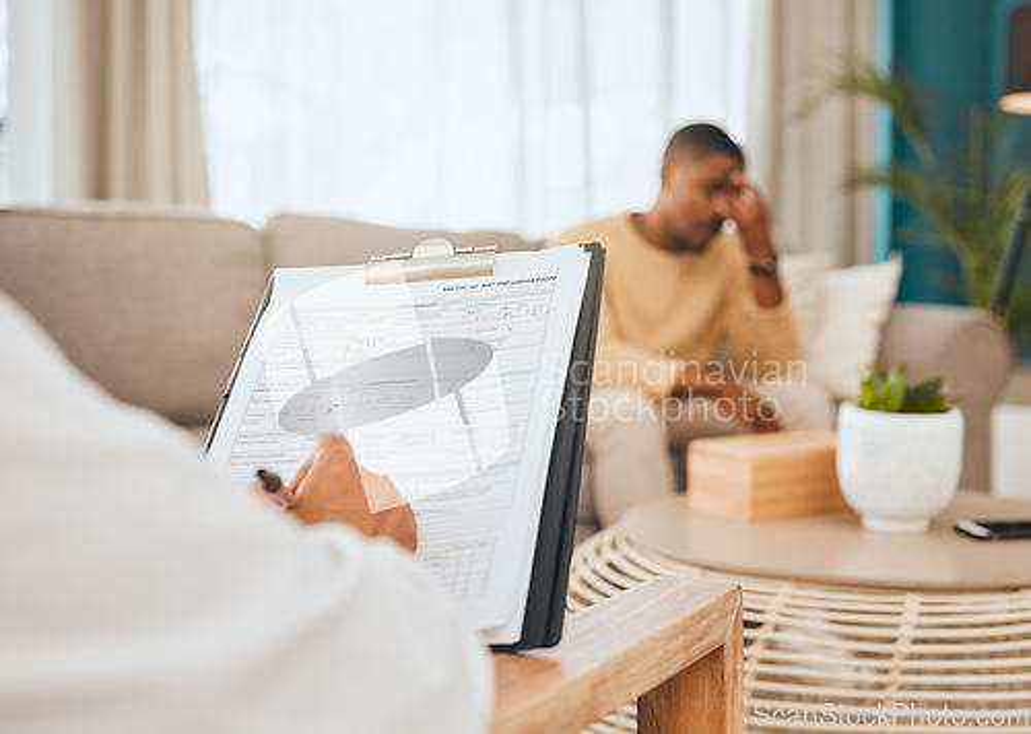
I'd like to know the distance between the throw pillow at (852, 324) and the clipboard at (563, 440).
225.0 cm
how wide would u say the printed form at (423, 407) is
20.6 cm
